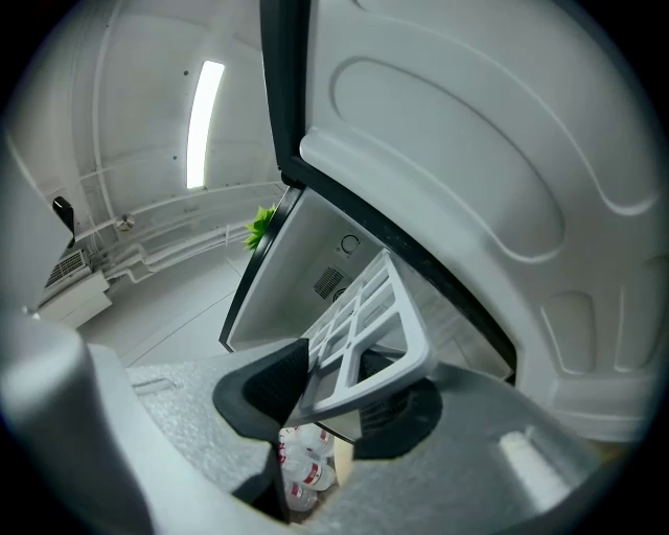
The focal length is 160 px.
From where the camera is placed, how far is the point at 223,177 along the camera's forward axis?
2104mm

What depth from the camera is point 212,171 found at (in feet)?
6.223
